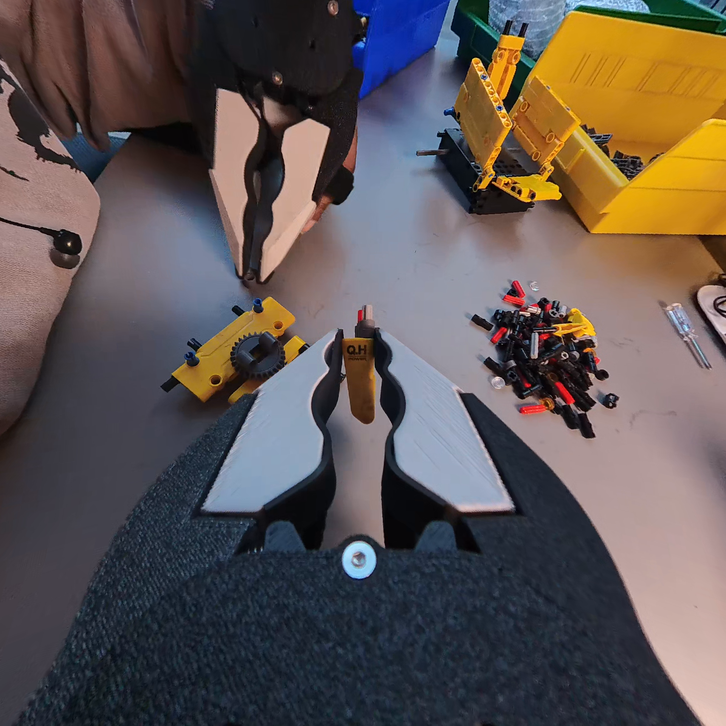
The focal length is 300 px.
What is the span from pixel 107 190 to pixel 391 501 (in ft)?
1.04

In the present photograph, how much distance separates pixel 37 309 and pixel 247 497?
0.19 meters

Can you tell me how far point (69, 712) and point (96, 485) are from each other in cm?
14.2

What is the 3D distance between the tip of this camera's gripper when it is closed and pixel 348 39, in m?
0.16

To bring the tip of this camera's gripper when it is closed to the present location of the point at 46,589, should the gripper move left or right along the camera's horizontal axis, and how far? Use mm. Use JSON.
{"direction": "left", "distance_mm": 131}

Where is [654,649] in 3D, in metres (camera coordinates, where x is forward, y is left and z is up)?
(0.145, -0.138, -0.136)

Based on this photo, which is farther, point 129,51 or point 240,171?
point 129,51

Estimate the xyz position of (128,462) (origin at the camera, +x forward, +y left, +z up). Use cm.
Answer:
(15.3, 11.8, -5.0)

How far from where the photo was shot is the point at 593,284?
0.27 m

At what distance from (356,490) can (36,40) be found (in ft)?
1.24

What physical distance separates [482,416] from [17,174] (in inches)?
10.71

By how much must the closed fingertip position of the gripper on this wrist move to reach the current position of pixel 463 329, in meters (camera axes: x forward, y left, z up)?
(0.070, -0.074, 0.010)

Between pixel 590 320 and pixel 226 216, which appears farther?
pixel 590 320

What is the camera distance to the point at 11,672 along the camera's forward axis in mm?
114

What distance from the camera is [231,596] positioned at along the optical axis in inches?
1.85

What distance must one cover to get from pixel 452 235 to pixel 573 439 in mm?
189

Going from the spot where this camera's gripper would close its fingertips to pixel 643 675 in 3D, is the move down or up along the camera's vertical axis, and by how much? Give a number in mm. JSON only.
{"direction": "down", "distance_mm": 58}

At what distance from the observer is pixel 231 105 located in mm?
172

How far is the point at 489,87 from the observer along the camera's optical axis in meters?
0.24

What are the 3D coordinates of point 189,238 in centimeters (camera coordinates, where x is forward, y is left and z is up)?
(23.0, 13.1, 9.4)

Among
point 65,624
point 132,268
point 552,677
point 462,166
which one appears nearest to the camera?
point 552,677

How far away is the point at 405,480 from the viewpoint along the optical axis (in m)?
0.07

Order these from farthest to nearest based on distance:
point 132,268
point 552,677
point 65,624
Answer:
1. point 132,268
2. point 65,624
3. point 552,677

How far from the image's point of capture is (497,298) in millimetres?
243

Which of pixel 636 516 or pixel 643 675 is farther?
pixel 636 516

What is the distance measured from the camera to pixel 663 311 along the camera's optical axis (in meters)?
0.26

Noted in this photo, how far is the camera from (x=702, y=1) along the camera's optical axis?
3.16 m
